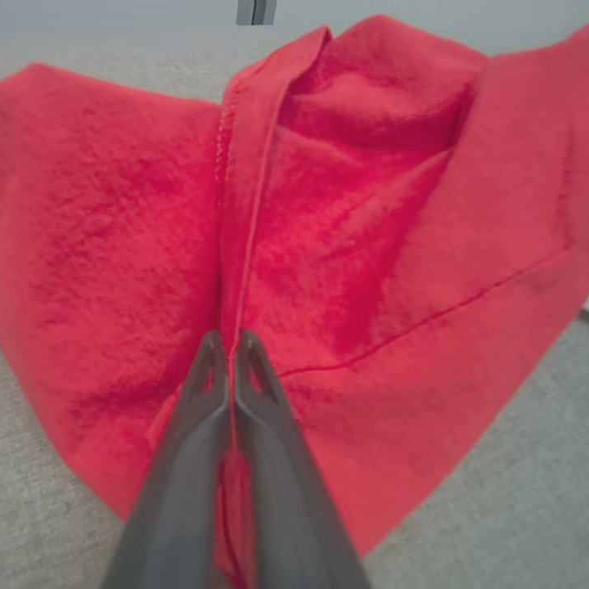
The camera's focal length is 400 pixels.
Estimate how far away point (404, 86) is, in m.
0.128
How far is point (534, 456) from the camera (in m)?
0.129
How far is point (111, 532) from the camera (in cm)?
10.0
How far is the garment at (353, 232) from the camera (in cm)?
12.1
